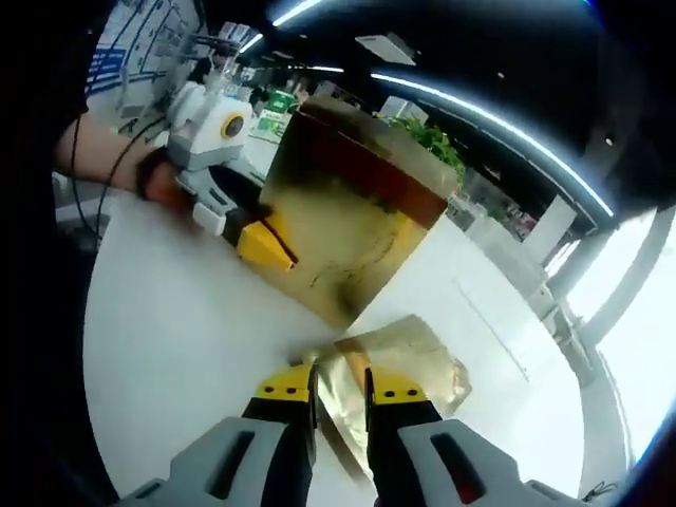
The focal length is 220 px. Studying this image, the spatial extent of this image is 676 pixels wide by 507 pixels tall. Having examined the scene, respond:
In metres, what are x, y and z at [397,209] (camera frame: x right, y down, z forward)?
(0.032, -0.033, 0.143)

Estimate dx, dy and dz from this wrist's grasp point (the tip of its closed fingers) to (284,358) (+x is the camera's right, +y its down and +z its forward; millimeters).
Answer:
(-61, 20, 29)

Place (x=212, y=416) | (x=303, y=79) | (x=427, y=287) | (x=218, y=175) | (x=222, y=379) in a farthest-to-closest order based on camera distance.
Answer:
(x=303, y=79)
(x=427, y=287)
(x=218, y=175)
(x=222, y=379)
(x=212, y=416)

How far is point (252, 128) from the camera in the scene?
60.6cm

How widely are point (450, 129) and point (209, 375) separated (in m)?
6.07

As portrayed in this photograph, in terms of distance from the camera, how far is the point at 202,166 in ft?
0.53

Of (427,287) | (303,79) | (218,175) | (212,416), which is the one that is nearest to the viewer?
(212,416)

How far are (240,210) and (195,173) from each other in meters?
0.06

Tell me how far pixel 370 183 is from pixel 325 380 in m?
0.14

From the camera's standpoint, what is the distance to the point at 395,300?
0.29 m

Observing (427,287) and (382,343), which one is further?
(427,287)

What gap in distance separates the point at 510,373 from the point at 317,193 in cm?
42.4

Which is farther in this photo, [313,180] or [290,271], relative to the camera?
[290,271]

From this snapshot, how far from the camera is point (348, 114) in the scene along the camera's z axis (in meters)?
0.12

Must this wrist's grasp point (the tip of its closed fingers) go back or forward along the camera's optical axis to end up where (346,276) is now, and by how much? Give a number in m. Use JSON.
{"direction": "forward", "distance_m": 0.051}

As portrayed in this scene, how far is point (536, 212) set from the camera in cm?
392.4

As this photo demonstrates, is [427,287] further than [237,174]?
Yes

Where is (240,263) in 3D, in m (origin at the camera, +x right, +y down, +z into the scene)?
(-0.107, 0.003, 0.204)

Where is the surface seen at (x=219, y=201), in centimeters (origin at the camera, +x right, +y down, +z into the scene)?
(-10.8, -5.0, 16.0)

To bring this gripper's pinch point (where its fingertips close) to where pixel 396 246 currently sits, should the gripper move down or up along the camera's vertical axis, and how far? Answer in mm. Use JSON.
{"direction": "up", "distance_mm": 65}

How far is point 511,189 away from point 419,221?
6.02 metres

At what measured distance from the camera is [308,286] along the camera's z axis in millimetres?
195

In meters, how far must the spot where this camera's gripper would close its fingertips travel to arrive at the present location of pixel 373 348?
0.07

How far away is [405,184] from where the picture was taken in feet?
0.44

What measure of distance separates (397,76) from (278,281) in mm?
5407

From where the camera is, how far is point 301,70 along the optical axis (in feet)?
13.78

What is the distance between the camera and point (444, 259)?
521 mm
